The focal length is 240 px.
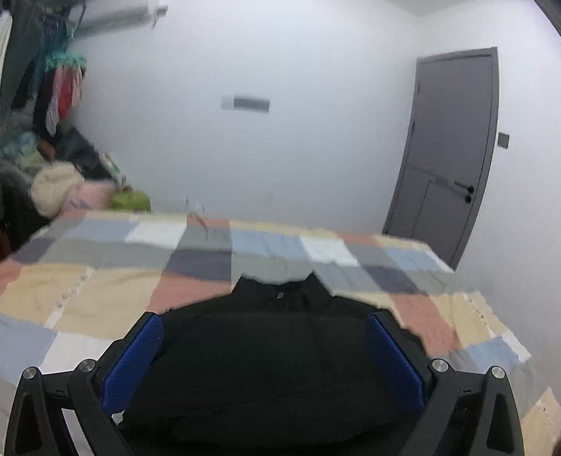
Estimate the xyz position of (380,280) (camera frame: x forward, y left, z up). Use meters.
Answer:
(0.749, -0.336, -0.171)

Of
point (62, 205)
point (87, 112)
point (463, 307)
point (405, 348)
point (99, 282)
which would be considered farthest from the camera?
point (87, 112)

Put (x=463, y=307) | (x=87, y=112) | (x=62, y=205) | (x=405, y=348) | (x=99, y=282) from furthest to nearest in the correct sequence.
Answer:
(x=87, y=112) > (x=62, y=205) > (x=463, y=307) > (x=99, y=282) > (x=405, y=348)

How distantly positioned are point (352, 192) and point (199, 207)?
1.31 metres

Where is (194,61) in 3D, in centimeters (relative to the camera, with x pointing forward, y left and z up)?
(141.2, 60.9, 125.4)

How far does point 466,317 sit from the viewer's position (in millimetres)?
603

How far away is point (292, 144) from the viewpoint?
5.932 ft

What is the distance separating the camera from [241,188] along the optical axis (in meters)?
1.88

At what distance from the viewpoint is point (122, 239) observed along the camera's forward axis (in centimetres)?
68.5

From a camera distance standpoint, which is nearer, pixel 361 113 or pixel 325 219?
pixel 361 113

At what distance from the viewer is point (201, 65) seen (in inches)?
56.70

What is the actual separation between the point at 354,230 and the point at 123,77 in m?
2.40

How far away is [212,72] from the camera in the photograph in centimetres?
148.0

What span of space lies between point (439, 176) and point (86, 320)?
2.11 metres

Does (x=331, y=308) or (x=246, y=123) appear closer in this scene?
(x=331, y=308)

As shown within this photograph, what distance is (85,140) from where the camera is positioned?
1.34 meters

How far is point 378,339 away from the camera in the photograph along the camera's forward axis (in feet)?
0.33

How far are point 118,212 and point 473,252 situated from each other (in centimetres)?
198.0

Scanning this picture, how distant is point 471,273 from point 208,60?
2.33 metres

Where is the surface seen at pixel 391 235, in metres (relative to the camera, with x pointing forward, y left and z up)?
(2.116, -1.044, -0.059)

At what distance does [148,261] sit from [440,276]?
106.5 centimetres

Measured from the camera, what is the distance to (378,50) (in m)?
1.56

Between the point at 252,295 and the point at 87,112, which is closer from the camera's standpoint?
the point at 252,295
